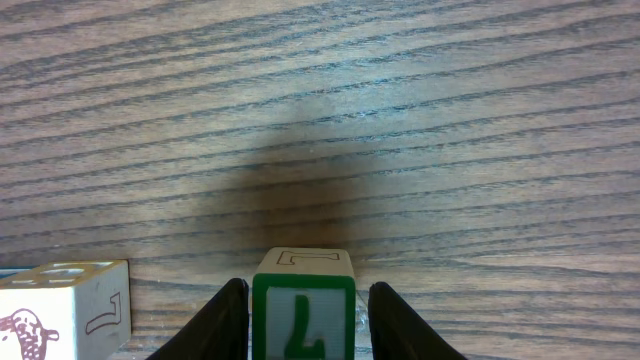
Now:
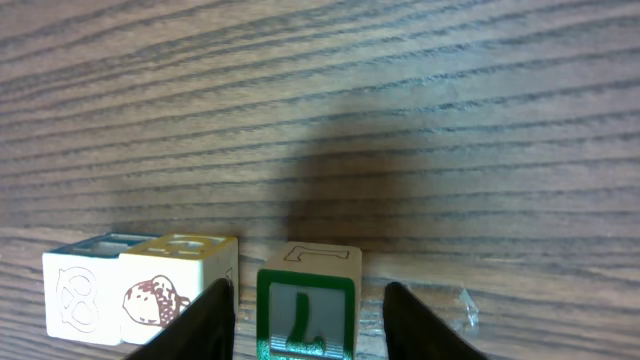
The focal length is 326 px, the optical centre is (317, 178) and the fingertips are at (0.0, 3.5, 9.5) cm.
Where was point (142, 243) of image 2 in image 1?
[11, 276]
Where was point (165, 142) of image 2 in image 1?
[41, 165]
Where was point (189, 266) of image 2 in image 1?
[59, 296]
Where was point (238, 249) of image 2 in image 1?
[128, 272]
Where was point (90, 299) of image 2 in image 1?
out of view
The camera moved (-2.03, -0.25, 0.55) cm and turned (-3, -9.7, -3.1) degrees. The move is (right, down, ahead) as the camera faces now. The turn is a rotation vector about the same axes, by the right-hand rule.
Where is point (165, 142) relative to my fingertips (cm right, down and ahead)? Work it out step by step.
In image 1: (41, 165)
Lens distortion: small
With the camera's turn undone = (41, 165) rotated by (3, 9.7, 3.1) degrees = (125, 138)
Parallax in x = 125 - 165 = -40 px
Pixels from centre = 125 - 317 = -192 px
Depth = (focal length * move right - pixels from centre * move ahead) / parallax = (326 * (-2.03) - (-192) * 0.55) / (-40) = (-661.78 - (-105.6)) / (-40) = -556.18 / (-40) = 13.9 cm
Right of the camera = (x - centre x) * depth / focal length = (165 - 317) * 13.9 / 326 = -6.5 cm
Down from the camera = (y - centre y) * depth / focal length = (142 - 178) * 13.9 / 326 = -1.5 cm
From the fingertips = (right, down, depth) - fingertips = (-6.5, -1.5, 13.9) - (0.0, 3.5, 9.5) = (-6.5, -5.0, 4.4) cm
If I closed now, would that point be between the fingertips? no
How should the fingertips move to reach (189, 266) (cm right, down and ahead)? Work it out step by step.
In image 1: (59, 296)
Lens distortion: small
With the camera's turn undone = (59, 296) rotated by (3, 9.7, 3.1) degrees = (137, 255)
Parallax in x = 137 - 189 = -52 px
Pixels from centre = 137 - 317 = -180 px
Depth = (focal length * move right - pixels from centre * move ahead) / parallax = (326 * (-2.03) - (-180) * 0.55) / (-52) = (-661.78 - (-99)) / (-52) = -562.78 / (-52) = 10.8 cm
Right of the camera = (x - centre x) * depth / focal length = (189 - 317) * 10.8 / 326 = -4.2 cm
Down from the camera = (y - centre y) * depth / focal length = (266 - 178) * 10.8 / 326 = 2.9 cm
From the fingertips = (right, down, depth) - fingertips = (-4.2, 2.9, 10.8) - (0.0, 3.5, 9.5) = (-4.2, -0.6, 1.3) cm
If I closed now, would that point be between the fingertips? maybe
